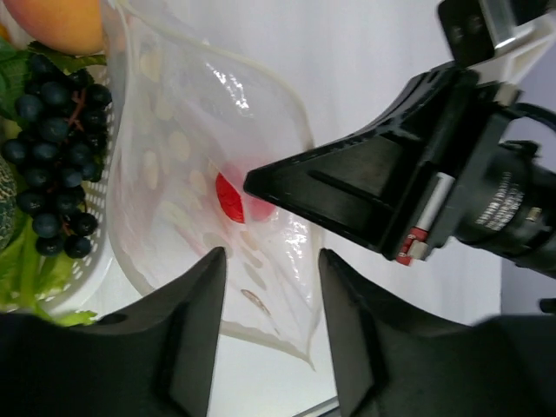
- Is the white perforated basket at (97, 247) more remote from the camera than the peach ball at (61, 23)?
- yep
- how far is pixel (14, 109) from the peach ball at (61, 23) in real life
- Around 7.6 cm, point to point.
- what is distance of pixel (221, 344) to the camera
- Roughly 39.9 cm.
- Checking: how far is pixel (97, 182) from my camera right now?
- Maybe 27.8 cm.
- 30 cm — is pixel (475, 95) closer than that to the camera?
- yep
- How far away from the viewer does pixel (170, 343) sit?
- 7.0 cm or so.
